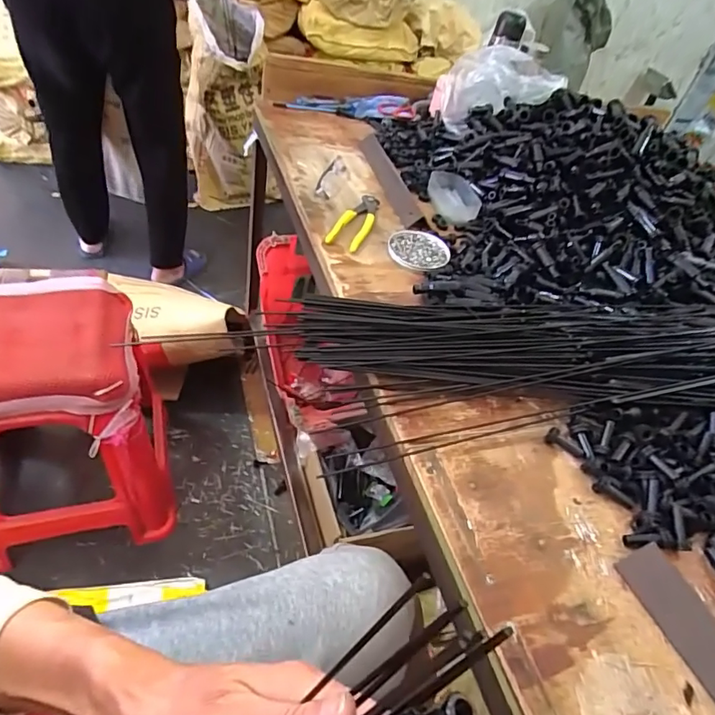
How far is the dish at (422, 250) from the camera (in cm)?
73.0
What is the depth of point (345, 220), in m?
0.751
